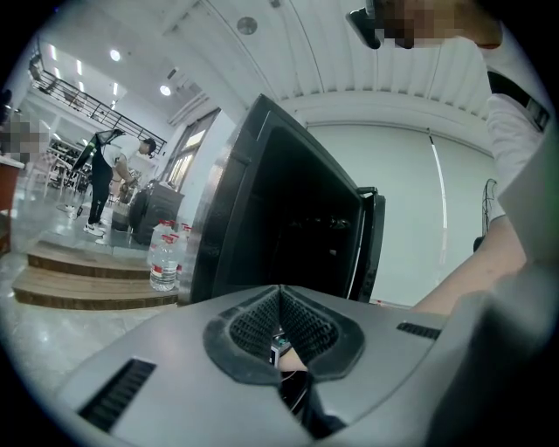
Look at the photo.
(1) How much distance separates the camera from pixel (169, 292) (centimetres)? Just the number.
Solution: 99.4
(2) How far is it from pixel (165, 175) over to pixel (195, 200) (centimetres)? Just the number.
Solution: 405.5
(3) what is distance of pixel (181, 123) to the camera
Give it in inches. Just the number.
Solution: 179.8
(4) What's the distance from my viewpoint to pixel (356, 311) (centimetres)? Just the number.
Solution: 6.2
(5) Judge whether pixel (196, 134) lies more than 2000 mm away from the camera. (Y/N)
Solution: Y
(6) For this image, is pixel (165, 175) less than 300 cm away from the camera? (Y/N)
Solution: N
